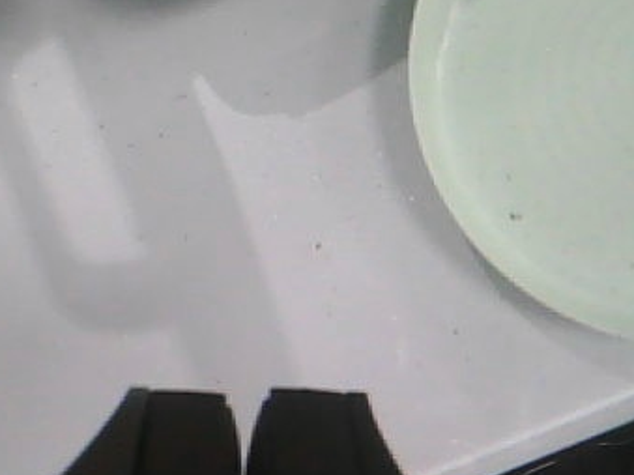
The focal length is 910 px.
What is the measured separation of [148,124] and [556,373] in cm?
17.8

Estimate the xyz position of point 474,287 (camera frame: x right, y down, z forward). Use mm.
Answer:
(57, 18, 337)

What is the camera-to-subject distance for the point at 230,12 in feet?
1.17

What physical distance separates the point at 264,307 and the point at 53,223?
0.299 ft

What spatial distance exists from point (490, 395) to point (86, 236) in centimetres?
16.4

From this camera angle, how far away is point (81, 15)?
1.190 ft

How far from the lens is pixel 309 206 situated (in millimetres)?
346

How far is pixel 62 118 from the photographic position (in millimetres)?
360

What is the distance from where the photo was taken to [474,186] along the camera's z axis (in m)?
0.33

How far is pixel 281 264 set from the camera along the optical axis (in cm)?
34.5

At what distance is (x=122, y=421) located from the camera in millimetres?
104

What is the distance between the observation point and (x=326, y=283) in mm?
343

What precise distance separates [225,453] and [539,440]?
0.827 feet

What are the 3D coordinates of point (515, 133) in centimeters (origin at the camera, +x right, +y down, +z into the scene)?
(7.0, -3.7, 33.3)

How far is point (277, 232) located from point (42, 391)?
0.11 metres

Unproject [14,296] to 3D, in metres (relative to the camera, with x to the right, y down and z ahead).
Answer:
(-0.120, 0.023, 0.355)

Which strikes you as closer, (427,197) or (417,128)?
(417,128)

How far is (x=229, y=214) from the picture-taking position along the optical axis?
34.9 centimetres

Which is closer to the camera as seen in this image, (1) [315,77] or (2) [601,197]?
(2) [601,197]

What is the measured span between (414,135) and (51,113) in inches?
5.64

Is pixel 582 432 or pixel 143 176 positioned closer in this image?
pixel 582 432
